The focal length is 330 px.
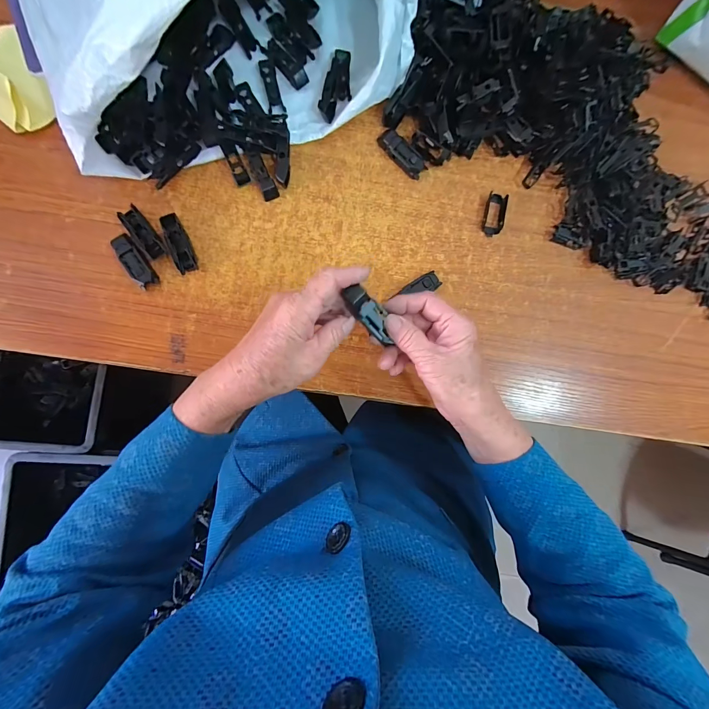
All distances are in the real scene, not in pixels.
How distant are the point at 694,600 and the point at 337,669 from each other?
1.735 m

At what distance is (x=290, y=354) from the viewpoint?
24.4 centimetres

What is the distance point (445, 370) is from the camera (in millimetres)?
267

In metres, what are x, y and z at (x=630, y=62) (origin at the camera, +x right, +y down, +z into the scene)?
(0.321, -0.340, 0.380)

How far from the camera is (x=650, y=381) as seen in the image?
394 millimetres

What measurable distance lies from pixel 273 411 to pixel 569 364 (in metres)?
0.382

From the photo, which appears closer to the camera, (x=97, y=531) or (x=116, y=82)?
(x=97, y=531)

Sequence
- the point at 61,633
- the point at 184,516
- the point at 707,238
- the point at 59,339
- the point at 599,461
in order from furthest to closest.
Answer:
the point at 599,461, the point at 707,238, the point at 59,339, the point at 184,516, the point at 61,633

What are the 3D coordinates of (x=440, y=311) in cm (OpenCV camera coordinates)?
(7.3, -3.7, 27.9)

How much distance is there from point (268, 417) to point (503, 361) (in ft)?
1.034

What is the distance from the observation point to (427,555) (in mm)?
255

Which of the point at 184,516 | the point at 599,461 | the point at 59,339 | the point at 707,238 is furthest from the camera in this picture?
the point at 599,461

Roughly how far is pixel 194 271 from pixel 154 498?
23.8 cm

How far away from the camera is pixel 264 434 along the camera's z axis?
0.456 m

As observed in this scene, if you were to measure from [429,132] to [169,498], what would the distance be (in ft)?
1.486

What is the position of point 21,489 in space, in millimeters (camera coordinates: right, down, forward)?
(-625, 254, 613)

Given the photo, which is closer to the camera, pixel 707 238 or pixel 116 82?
pixel 116 82

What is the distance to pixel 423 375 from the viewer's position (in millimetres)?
275

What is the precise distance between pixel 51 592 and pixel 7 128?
46.5 centimetres

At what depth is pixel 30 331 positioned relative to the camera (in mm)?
355

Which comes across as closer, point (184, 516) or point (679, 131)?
point (184, 516)

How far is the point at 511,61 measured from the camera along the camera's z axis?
353 millimetres

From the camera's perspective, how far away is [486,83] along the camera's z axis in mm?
348
